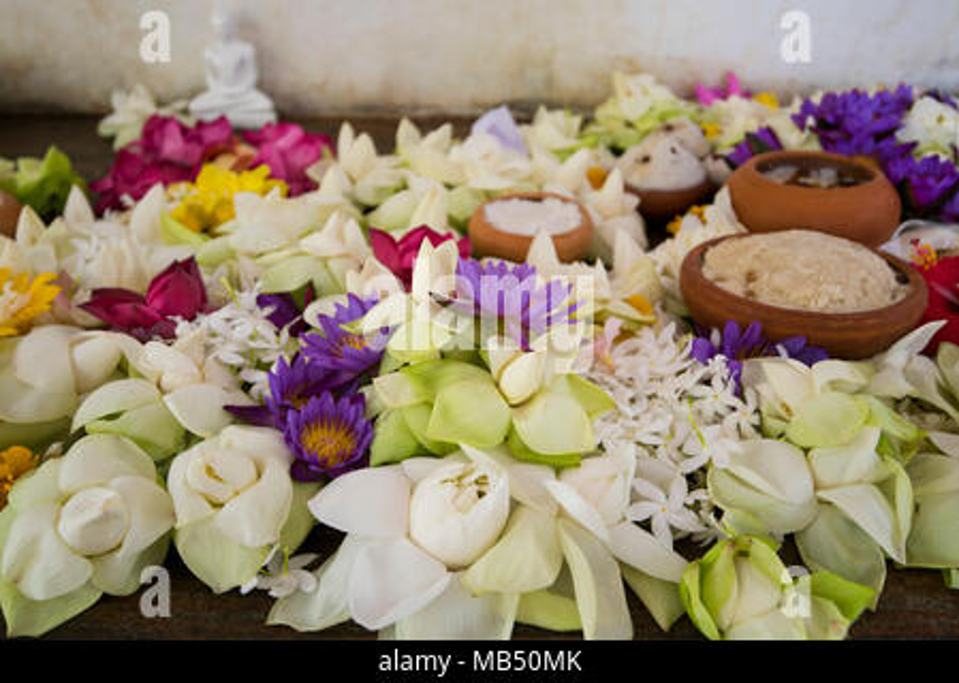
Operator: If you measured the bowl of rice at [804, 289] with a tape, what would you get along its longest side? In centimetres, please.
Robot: 12.6 cm
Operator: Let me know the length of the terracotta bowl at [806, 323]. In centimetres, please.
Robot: 11.6 cm
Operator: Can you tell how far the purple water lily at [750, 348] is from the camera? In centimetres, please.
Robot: 57.8 cm
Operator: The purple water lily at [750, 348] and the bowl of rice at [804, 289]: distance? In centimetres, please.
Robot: 4.2 cm
